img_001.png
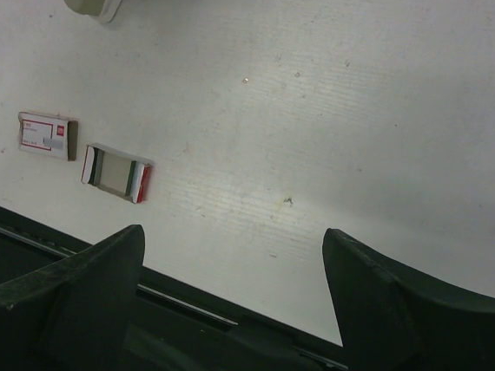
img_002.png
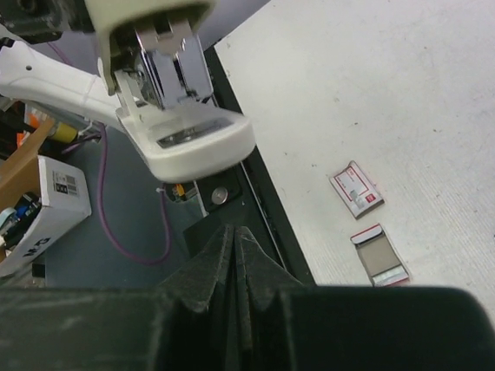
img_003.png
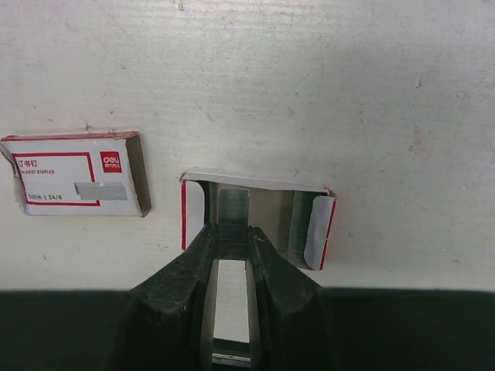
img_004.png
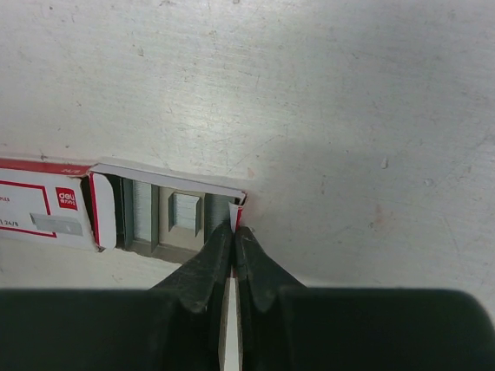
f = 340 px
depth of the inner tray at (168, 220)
It's 14.8 centimetres away.

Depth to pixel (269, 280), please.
8.4 centimetres, roughly.

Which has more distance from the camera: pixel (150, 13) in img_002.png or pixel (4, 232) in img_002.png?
Pixel (4, 232) in img_002.png is the more distant one.

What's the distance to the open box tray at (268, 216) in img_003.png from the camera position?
Approximately 16.1 centimetres.

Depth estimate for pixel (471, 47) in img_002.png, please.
Roughly 42.9 centimetres from the viewpoint.

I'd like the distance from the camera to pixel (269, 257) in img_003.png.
Its depth is about 10.3 centimetres.

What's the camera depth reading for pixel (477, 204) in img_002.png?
Pixel (477, 204) in img_002.png sits about 36.7 centimetres away.

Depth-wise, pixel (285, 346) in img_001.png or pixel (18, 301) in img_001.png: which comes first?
Pixel (18, 301) in img_001.png is in front.

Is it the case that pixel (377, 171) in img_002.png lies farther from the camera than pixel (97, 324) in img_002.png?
yes

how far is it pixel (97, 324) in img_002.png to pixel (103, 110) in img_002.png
Close to 45.9 centimetres.

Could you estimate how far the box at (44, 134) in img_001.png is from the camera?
33.5 centimetres.

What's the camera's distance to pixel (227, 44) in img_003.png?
13.9 centimetres or so.

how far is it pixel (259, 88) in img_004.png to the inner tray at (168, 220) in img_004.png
About 6.8 centimetres.

